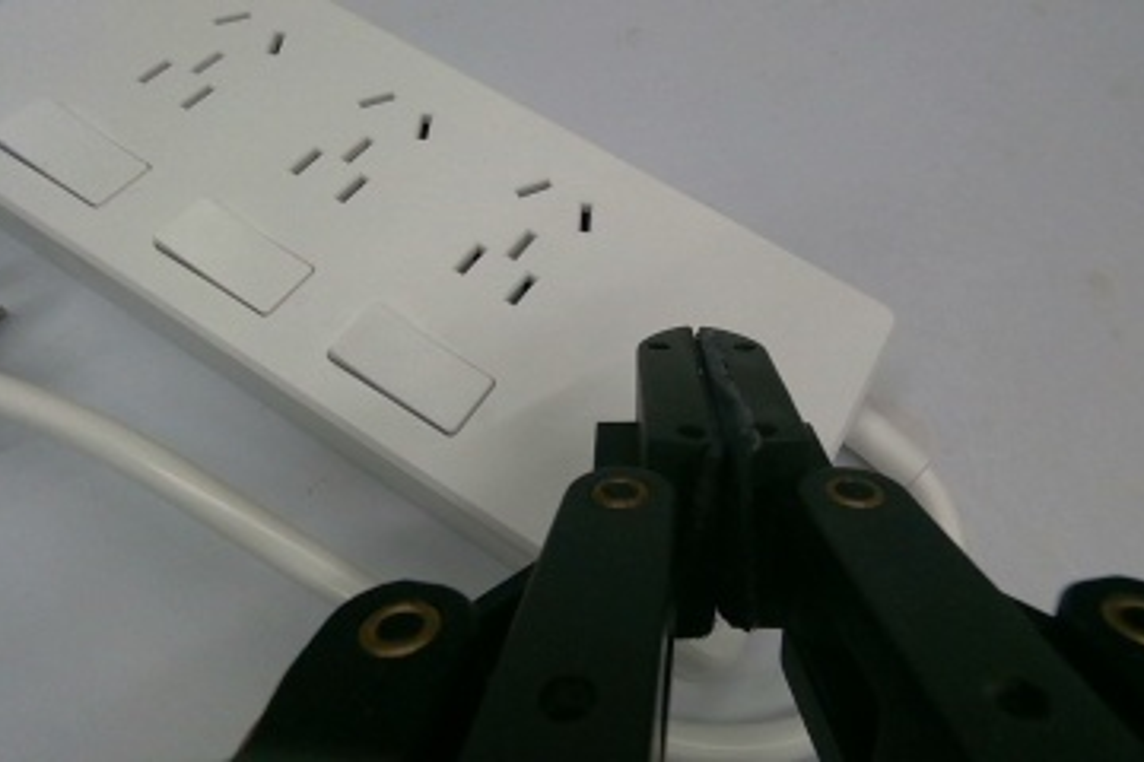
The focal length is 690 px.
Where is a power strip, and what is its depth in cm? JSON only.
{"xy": [392, 246], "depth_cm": 14.2}
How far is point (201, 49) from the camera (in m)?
0.160
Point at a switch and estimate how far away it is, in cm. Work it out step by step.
Location: (382, 350)
Edge pixels: (352, 329), (471, 408)
Size in the image = √((471 − 352)² + (408 − 329)²) = 143 px
True size ≈ 2.8 cm
Distance from the camera = focal length × true size ÷ size in the image = 690 × 2.8 ÷ 143 = 13.5 cm
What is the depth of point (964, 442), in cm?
16.3
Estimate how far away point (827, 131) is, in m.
0.202
